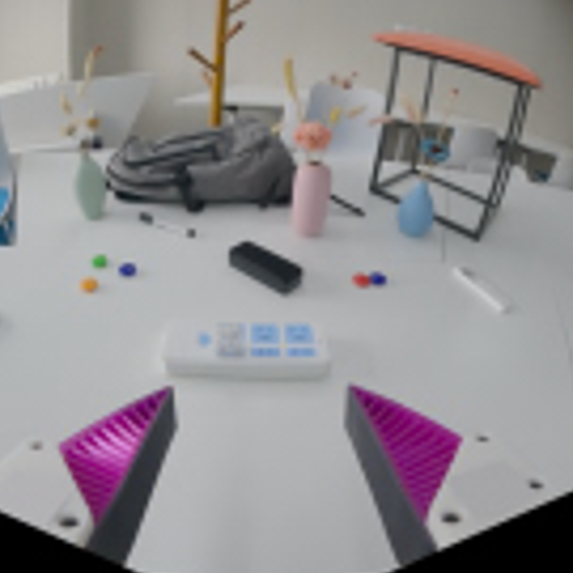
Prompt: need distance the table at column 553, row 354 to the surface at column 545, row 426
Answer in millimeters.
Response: 187 millimeters.

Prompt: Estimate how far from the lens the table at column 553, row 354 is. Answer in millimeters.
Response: 542 millimeters.

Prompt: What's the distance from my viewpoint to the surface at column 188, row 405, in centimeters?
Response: 42.3 centimeters.

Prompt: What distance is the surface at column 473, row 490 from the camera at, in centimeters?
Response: 7.8 centimeters.

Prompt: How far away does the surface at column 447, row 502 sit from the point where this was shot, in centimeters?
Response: 7.6 centimeters.

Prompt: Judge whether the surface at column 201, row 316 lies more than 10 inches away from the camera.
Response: Yes.

